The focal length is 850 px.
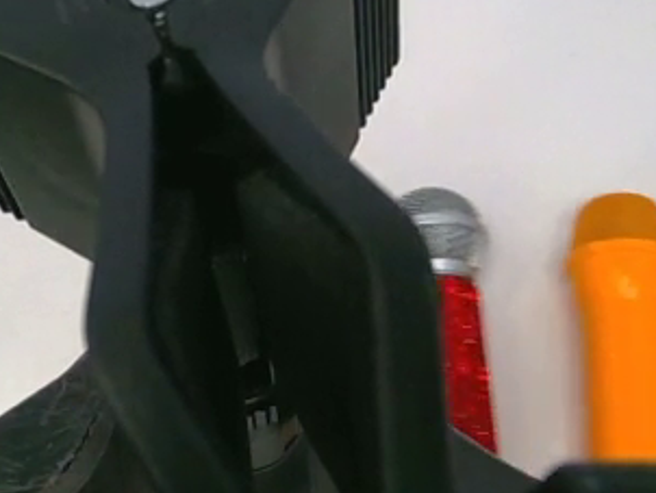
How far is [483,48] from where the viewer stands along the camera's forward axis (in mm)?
492

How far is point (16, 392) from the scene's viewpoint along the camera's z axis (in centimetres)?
40.1

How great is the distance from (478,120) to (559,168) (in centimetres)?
5.0

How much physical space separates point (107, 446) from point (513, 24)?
1.504ft

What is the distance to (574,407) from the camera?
0.392 m

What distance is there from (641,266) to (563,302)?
0.049 m

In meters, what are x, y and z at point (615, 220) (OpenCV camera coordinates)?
(0.127, -0.012, 0.389)

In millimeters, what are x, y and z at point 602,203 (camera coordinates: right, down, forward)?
(125, -20, 401)

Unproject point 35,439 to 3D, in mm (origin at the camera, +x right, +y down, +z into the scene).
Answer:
(-31, 20, 87)

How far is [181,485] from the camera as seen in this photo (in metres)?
0.052

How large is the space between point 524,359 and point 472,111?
0.143 m

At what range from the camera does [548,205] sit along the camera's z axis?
0.443 meters

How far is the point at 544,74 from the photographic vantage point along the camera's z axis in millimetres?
483

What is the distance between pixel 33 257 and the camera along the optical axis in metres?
0.435

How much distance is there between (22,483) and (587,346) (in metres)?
0.339

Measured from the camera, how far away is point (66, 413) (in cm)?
9.5

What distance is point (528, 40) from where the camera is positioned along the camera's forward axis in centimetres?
49.5
